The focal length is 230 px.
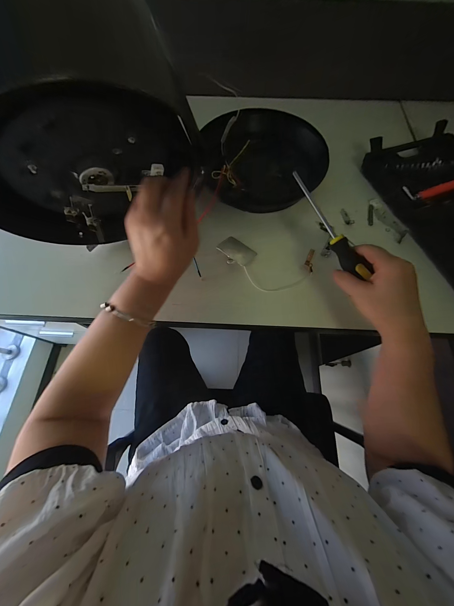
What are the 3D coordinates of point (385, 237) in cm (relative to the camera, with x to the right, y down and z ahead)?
(28.2, -11.7, 40.3)

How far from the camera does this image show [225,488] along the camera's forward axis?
20.9 centimetres

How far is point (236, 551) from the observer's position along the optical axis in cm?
17.5

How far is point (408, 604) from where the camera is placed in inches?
5.88

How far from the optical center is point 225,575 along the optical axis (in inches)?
6.32

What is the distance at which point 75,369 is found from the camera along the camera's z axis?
25.7 cm

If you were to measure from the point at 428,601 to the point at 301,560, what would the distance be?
82 mm

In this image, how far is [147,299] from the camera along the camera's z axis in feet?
0.893

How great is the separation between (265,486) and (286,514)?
0.026m

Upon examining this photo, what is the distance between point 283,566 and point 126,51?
0.478m

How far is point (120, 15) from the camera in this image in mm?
220

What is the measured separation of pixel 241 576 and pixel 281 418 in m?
0.321

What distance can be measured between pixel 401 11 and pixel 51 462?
932mm

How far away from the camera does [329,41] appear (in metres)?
0.489

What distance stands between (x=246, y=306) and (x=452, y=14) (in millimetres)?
766

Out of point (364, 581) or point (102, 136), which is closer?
point (364, 581)

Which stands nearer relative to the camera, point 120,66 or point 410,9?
point 120,66

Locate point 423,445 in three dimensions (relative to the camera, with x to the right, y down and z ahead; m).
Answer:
(0.231, 0.166, 0.266)

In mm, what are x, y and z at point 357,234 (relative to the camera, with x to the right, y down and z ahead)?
(232, -122, 403)

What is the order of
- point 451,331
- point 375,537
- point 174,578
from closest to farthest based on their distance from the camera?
point 174,578 → point 375,537 → point 451,331

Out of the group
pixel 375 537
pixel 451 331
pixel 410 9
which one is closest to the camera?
pixel 375 537

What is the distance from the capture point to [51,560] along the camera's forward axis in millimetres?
150

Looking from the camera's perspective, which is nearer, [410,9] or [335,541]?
[335,541]
